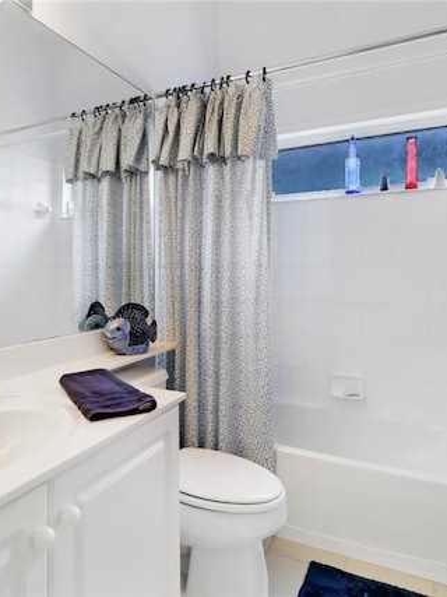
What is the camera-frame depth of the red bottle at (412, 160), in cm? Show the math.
Edges: (411, 137), (411, 189)
Physical size across the view ≈ 27.8 cm
Size in pixels = 189 − 137 = 52 px
Focal length ≈ 400 px
Depth = focal length × physical size / size in pixels = 400 × 27.8 / 52 = 213.8 cm
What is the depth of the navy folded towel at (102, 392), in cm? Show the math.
Edges: (59, 380), (156, 405)
Physical size across the view ≈ 26.3 cm
Size in pixels = √((156 − 59)² + (405 − 380)²) = 100 px
Depth = focal length × physical size / size in pixels = 400 × 26.3 / 100 = 105.2 cm
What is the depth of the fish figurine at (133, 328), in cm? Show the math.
Edges: (102, 331), (157, 331)
Physical size across the view ≈ 23.2 cm
Size in pixels = 157 − 102 = 55 px
Depth = focal length × physical size / size in pixels = 400 × 23.2 / 55 = 168.7 cm
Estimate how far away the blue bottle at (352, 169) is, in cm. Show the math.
Edges: (352, 137), (352, 194)
Physical size across the view ≈ 31.6 cm
Size in pixels = 194 − 137 = 57 px
Depth = focal length × physical size / size in pixels = 400 × 31.6 / 57 = 221.8 cm
